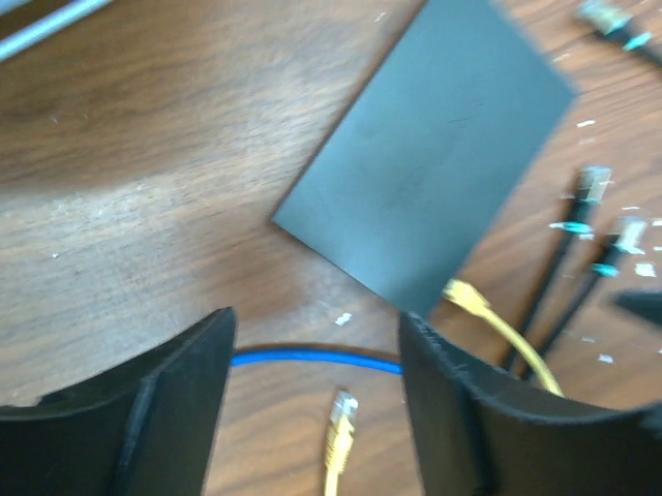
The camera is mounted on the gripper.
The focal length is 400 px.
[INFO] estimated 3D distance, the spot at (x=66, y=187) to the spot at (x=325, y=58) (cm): 14
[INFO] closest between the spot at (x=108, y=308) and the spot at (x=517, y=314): spot at (x=108, y=308)
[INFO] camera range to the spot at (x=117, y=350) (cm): 20
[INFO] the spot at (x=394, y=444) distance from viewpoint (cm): 25
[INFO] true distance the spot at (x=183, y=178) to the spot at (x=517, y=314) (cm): 22
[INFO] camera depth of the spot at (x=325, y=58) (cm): 21
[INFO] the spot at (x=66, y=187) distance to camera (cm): 19
